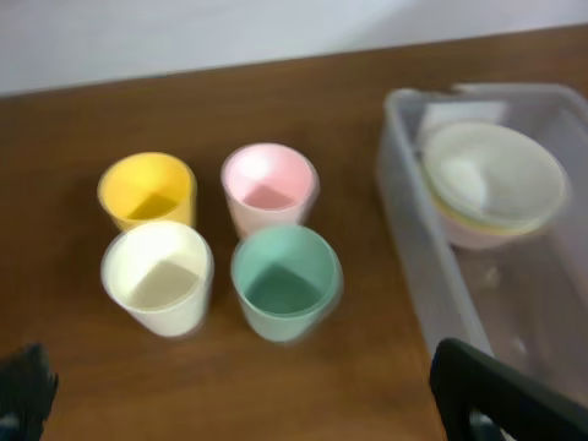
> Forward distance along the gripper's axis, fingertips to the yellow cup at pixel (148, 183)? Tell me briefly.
282 mm.
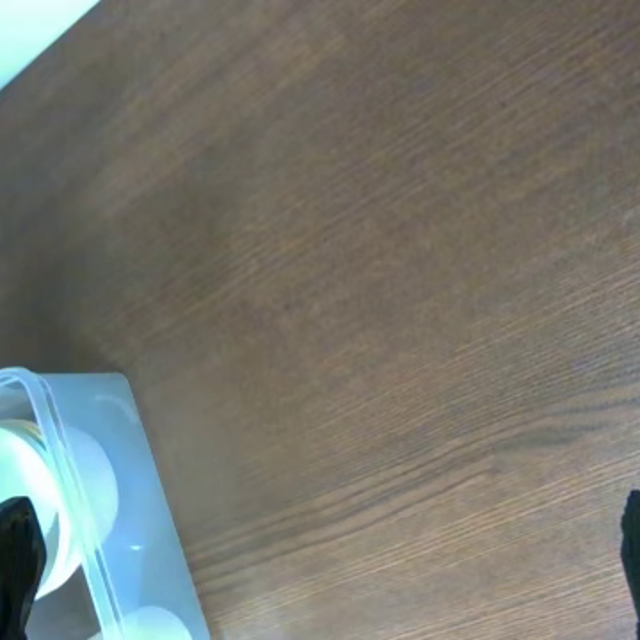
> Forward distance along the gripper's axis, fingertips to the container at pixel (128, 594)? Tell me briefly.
163 mm.
